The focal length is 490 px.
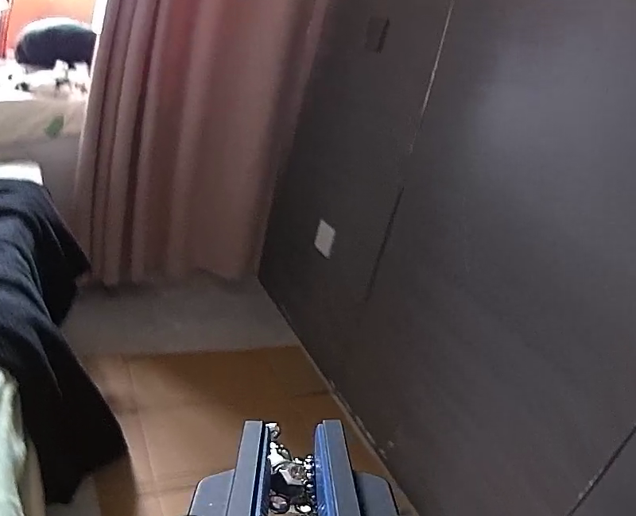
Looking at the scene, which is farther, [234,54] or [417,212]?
[234,54]

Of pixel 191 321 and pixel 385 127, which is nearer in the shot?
pixel 385 127

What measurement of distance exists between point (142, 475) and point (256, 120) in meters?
1.102

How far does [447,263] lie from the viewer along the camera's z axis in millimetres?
1009

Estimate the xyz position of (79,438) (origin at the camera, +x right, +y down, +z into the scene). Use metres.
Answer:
(-0.452, 0.336, 0.802)

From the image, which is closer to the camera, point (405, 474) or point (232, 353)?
point (405, 474)

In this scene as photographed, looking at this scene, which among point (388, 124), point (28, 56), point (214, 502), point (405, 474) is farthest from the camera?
point (28, 56)

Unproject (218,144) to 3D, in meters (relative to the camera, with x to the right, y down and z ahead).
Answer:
(-0.319, -0.375, 1.542)

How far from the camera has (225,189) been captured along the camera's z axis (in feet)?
5.282

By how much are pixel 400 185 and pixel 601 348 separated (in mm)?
628

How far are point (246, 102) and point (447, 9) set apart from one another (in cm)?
72.8

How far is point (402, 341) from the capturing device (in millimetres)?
1129

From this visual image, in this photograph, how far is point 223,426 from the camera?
115.4 cm

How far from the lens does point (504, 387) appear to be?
85.2cm

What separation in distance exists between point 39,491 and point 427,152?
40.61 inches

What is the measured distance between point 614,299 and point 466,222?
369 mm

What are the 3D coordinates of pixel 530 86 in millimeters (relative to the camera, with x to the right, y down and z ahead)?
(397, -327, 815)

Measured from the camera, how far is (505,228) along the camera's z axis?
875 mm

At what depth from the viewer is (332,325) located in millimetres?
1415

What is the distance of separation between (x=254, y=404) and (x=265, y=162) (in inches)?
31.56

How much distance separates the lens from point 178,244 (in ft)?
5.324

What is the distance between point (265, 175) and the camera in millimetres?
1666

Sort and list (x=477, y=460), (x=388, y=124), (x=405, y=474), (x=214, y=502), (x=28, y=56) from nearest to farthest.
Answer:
(x=214, y=502) < (x=477, y=460) < (x=405, y=474) < (x=388, y=124) < (x=28, y=56)
